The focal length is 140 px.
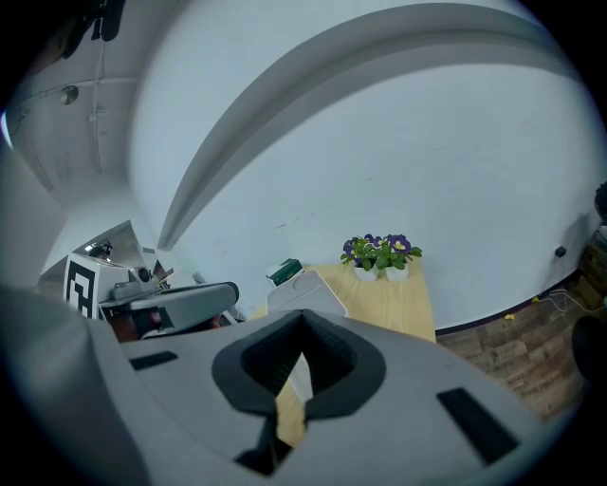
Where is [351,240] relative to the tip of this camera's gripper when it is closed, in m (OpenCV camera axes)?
(0.156, -0.054, 0.332)

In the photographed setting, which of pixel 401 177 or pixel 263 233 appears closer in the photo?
pixel 401 177

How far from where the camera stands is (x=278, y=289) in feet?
1.571

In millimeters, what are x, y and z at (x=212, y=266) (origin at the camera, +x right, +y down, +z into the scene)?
(-884, 247, 1244)

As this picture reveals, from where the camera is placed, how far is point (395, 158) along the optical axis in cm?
38.6

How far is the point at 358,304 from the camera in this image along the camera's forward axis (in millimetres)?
378

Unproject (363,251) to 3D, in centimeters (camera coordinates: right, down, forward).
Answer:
(17.3, 3.0, 39.7)

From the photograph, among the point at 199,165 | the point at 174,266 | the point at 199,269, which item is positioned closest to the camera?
the point at 199,165

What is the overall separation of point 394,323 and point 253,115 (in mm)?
852

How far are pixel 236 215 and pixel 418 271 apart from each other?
2.924ft

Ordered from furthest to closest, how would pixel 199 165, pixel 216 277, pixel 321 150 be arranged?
pixel 216 277 > pixel 199 165 > pixel 321 150

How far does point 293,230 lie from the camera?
0.676 meters

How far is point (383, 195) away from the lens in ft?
1.486

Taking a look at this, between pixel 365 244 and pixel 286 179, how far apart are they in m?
0.404

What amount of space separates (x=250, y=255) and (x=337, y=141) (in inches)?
31.23

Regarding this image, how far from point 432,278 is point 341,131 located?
0.697 m

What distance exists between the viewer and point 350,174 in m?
0.469

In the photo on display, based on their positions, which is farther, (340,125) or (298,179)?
(298,179)

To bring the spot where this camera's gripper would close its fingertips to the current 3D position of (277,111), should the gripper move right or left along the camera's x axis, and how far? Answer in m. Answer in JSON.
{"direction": "left", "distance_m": 0.098}

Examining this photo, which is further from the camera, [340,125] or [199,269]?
[199,269]

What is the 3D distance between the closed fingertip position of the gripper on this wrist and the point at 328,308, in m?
0.241

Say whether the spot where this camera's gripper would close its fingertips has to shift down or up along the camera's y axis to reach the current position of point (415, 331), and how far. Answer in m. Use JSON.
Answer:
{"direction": "down", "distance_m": 0.141}

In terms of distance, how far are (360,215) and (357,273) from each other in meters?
0.221

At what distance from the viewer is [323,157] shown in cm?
47.7

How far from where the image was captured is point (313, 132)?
17.60 inches

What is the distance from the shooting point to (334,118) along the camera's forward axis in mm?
399

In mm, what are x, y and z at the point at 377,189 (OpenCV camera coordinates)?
(258, -180, 452)
